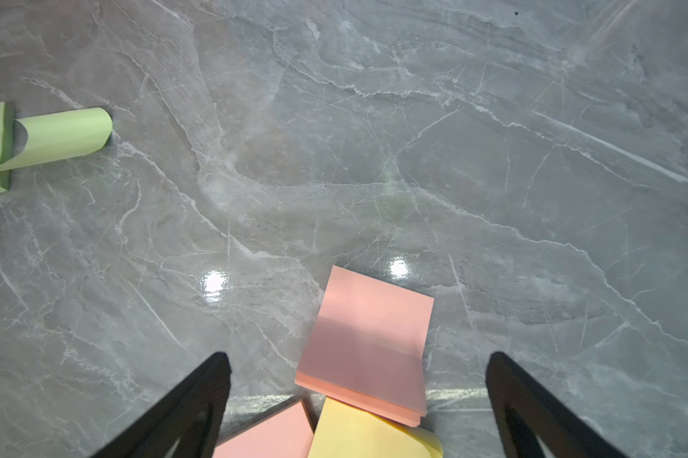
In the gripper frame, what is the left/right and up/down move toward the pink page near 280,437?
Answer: Left by 5.2 centimetres / down by 11.1 centimetres.
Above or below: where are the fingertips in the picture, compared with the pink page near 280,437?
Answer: Above.
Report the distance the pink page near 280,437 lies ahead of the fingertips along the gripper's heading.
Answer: 3.2 centimetres.
